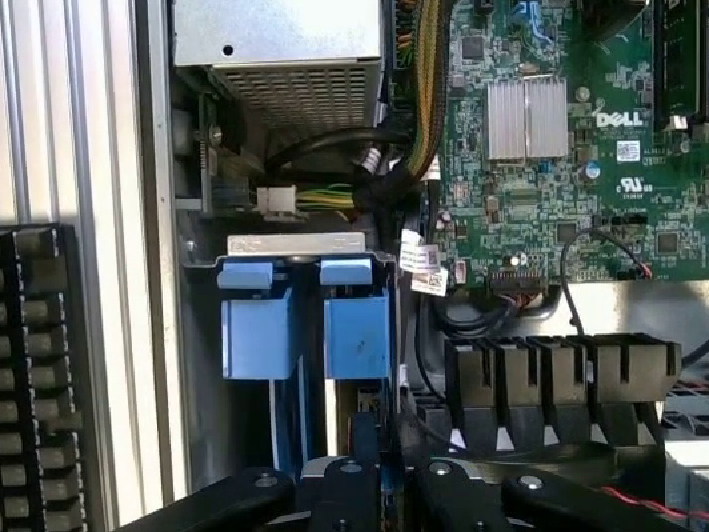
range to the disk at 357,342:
171mm
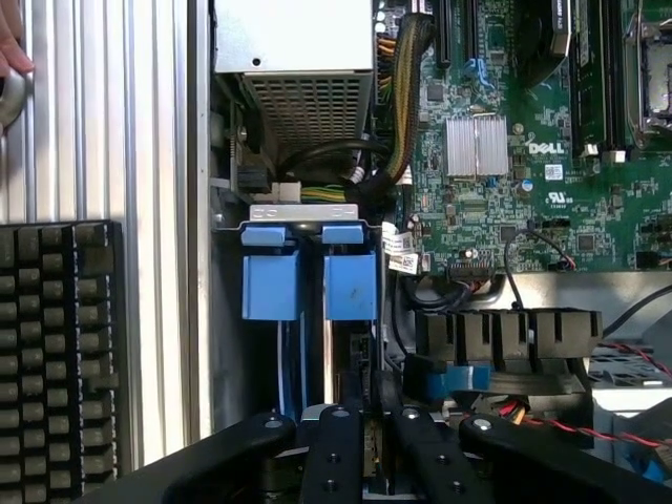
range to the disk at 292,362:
201mm
